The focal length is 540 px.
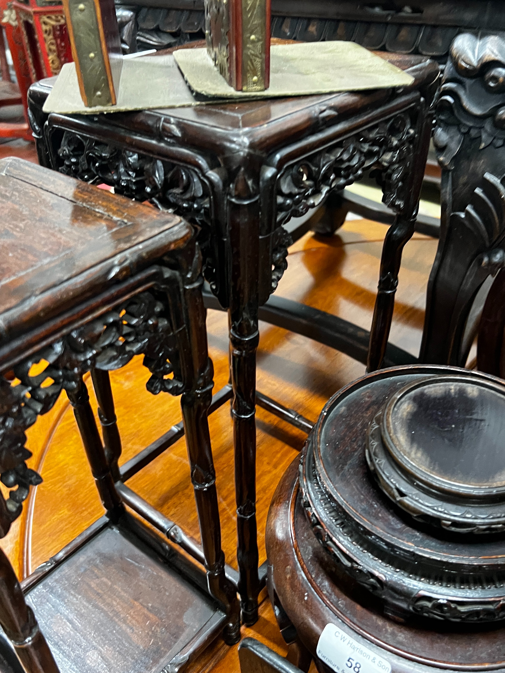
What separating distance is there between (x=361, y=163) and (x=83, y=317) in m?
0.42

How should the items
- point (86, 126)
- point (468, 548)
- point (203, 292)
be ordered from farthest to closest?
point (203, 292), point (86, 126), point (468, 548)

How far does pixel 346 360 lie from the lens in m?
1.51

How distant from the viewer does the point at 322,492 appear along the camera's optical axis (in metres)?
0.60

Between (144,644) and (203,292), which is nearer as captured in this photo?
(144,644)

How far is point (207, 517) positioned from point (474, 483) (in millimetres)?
352

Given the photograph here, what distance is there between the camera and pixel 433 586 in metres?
0.52

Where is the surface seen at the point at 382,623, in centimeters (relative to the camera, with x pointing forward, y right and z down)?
(56, 14, 30)

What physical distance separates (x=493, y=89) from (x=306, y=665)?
85cm

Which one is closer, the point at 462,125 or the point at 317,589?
the point at 317,589

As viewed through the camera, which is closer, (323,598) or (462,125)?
(323,598)

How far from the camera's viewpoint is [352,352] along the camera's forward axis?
1308 millimetres

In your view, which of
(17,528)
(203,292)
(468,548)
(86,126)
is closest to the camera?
(468,548)

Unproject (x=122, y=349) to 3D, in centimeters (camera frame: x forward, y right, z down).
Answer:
(49, -12, 1)

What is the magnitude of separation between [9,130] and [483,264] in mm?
1789

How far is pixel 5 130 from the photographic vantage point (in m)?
1.99

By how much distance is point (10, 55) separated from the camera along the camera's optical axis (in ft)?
8.73

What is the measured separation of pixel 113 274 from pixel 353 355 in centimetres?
94

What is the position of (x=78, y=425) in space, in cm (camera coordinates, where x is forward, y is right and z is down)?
(88, -29, 15)

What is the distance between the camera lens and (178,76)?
26.8 inches

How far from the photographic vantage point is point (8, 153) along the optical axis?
2098 mm

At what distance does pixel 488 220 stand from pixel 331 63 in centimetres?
39

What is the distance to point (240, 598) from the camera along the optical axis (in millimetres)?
891
